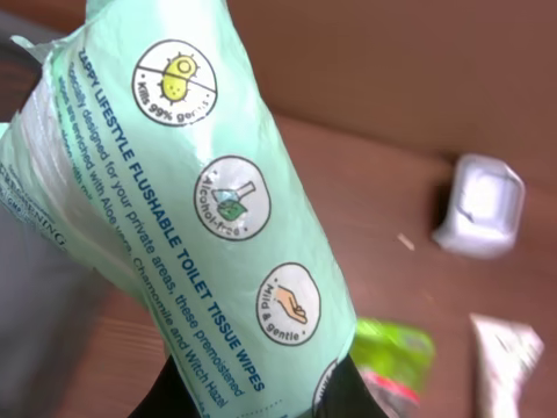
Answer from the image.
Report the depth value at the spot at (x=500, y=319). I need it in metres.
about 0.593 m

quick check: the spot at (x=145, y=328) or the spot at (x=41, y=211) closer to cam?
the spot at (x=41, y=211)

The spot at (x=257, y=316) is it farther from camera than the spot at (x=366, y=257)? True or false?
false

